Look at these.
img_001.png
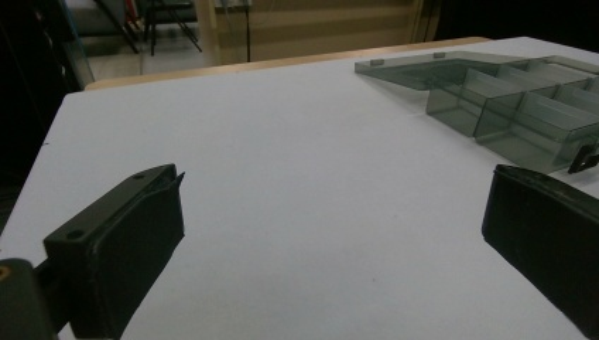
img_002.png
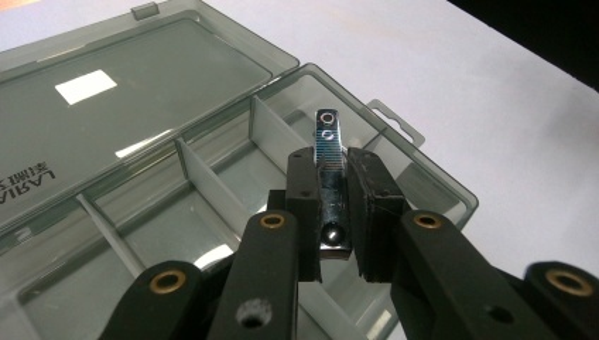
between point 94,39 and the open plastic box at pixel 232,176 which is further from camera point 94,39
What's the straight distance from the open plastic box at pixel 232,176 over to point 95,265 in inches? 3.3
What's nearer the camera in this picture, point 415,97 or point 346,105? point 346,105
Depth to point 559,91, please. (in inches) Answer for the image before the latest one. 11.3
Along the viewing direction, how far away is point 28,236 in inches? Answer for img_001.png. 7.4
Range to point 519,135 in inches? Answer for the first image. 9.4
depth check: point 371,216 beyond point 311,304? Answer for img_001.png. Yes
